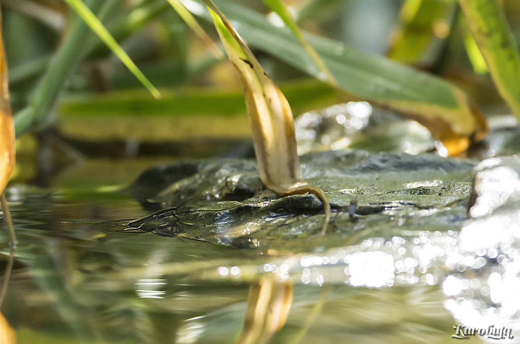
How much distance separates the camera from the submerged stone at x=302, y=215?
around 6.0 in

